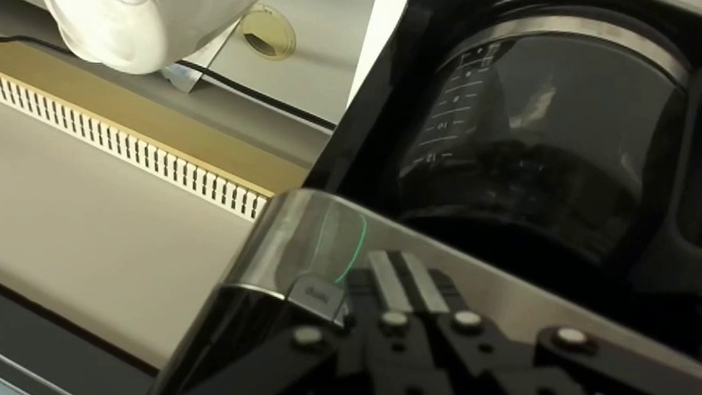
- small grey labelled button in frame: YES
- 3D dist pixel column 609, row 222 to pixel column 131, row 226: 53.1 centimeters
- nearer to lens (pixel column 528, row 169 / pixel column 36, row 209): pixel column 528, row 169
